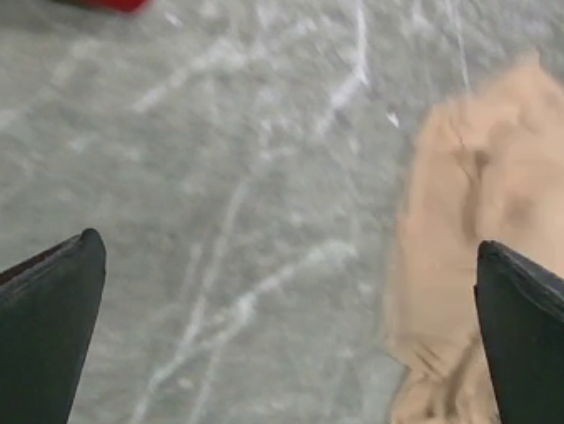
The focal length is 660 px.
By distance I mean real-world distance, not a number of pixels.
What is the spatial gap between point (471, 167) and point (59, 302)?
1.433 feet

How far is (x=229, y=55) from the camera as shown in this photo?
41.6 cm

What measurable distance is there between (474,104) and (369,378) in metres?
0.246

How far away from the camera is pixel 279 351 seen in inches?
15.61

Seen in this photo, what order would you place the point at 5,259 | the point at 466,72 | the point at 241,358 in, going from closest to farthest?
1. the point at 5,259
2. the point at 241,358
3. the point at 466,72

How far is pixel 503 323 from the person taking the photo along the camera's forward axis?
0.127 metres

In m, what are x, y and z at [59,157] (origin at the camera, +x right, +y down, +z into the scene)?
(-0.117, -0.029, 0.350)

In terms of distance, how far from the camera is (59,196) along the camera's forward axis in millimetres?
346

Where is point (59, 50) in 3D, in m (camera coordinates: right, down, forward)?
(-0.122, -0.089, 0.360)

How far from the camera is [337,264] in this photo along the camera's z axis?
16.93 inches

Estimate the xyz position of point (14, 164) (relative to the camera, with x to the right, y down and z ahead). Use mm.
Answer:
(-136, -25, 337)

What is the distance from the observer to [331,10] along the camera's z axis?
1.539ft

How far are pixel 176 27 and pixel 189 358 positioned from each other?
0.197 metres

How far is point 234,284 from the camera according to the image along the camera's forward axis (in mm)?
389

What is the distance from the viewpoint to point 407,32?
0.508 meters

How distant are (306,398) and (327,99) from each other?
0.650 feet

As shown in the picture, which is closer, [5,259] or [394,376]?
[5,259]

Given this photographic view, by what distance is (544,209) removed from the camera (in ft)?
1.719

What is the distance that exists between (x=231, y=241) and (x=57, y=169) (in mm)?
106

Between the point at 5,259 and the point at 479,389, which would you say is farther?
the point at 479,389

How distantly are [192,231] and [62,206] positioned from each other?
0.242ft

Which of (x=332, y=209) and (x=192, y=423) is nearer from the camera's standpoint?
(x=192, y=423)

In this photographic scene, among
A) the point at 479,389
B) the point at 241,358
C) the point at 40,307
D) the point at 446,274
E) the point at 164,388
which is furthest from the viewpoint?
the point at 446,274
